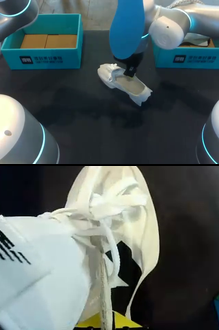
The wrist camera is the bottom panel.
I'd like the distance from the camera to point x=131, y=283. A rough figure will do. ~22 centimetres
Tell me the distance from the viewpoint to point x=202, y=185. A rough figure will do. ~24 centimetres
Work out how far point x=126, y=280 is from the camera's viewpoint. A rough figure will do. ~22 centimetres
